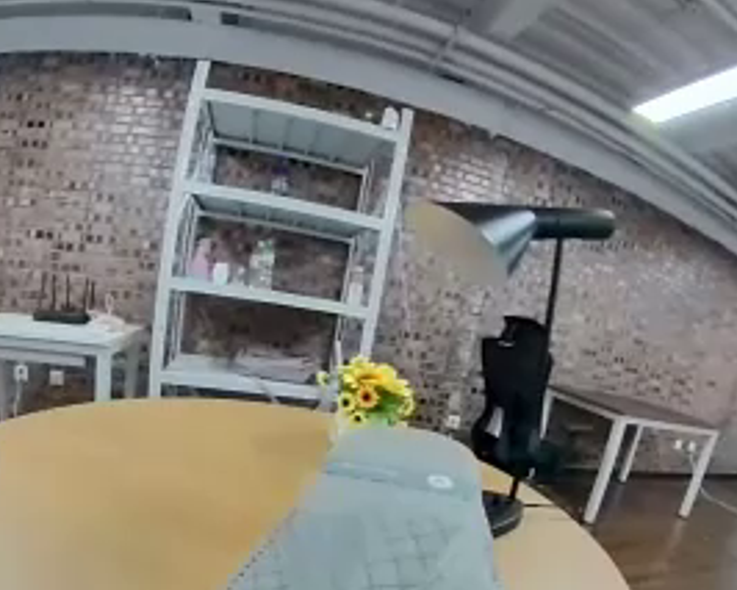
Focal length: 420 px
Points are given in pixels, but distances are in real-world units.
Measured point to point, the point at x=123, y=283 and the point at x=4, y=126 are 1.32 m apart.
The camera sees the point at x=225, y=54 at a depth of 2.42 m.
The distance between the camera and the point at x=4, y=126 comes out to 2.09 m.
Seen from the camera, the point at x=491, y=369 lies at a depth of 2.29 m.
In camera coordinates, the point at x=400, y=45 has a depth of 2.38 m.
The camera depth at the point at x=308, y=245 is 2.59 m.
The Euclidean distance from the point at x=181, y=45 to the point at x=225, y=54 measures 0.28 m.
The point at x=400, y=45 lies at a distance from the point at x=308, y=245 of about 1.29 m.
